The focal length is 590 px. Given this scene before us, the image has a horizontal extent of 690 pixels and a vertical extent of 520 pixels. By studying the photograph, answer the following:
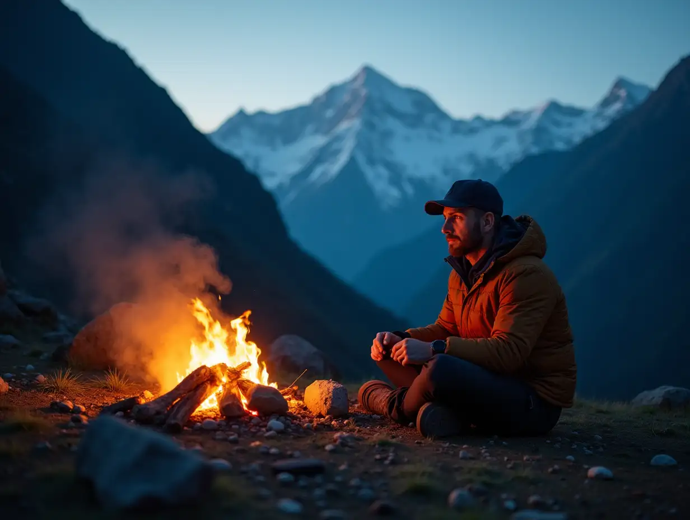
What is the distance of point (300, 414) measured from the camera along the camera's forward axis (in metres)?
6.09

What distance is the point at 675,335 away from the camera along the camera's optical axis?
56.0m

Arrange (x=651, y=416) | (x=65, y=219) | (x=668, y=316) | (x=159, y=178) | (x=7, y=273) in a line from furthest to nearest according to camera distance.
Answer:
(x=668, y=316)
(x=159, y=178)
(x=65, y=219)
(x=7, y=273)
(x=651, y=416)

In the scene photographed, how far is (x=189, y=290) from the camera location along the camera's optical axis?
10.0 meters

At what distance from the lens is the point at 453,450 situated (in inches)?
187

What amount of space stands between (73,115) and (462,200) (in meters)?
53.2

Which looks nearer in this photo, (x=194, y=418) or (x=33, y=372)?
(x=194, y=418)

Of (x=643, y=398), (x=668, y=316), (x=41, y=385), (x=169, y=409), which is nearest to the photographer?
(x=169, y=409)

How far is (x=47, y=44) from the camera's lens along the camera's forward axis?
56.2 m

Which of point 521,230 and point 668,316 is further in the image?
point 668,316

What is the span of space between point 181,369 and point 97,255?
3108cm

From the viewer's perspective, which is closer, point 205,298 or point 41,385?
point 41,385

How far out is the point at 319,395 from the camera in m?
6.21

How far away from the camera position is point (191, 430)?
4.99 meters

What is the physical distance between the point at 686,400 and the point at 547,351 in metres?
5.67

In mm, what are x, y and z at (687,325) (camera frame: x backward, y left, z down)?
(-56219, -32367, 6219)

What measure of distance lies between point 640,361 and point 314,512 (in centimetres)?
6061

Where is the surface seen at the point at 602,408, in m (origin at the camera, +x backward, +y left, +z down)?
(-8.53, -3.70, 2.13)

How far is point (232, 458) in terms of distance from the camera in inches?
165

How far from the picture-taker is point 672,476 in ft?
14.3

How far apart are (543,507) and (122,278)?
35180 mm

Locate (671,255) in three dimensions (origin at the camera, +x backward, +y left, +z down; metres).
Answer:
(-69.31, -38.01, -0.55)

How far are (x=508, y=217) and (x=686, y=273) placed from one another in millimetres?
70507
